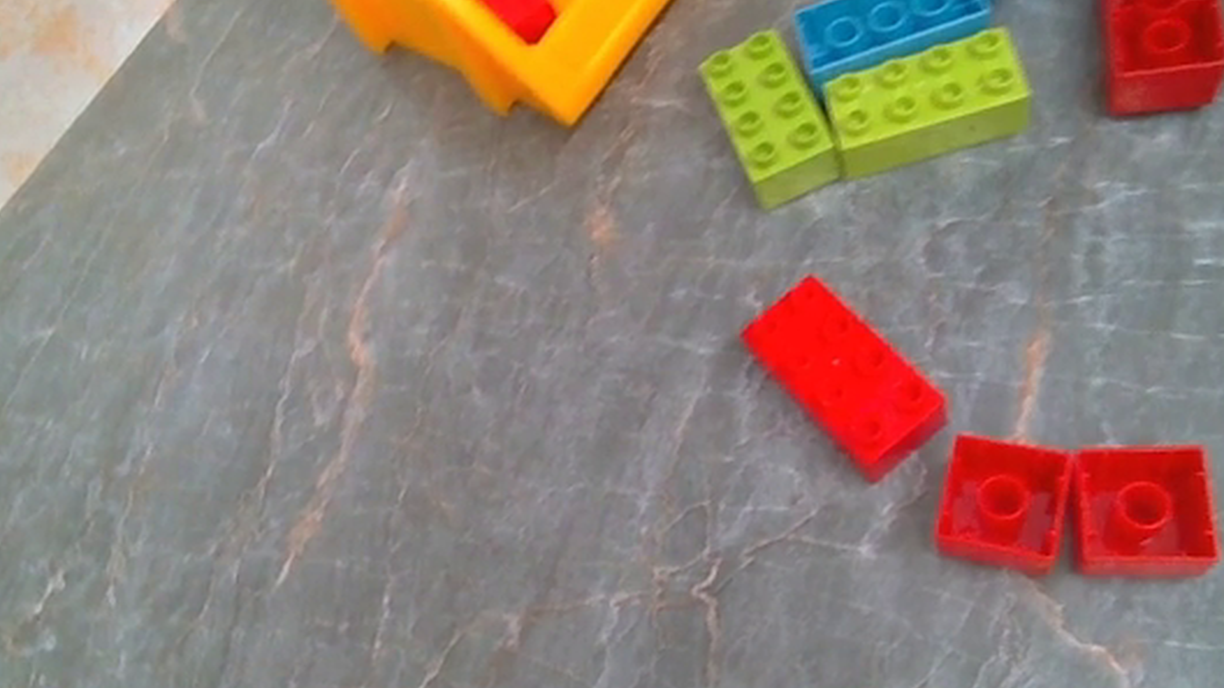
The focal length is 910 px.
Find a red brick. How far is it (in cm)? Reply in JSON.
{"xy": [844, 374], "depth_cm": 28.5}
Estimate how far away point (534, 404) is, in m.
0.341
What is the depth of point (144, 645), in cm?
35.8
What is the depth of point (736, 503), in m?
0.302
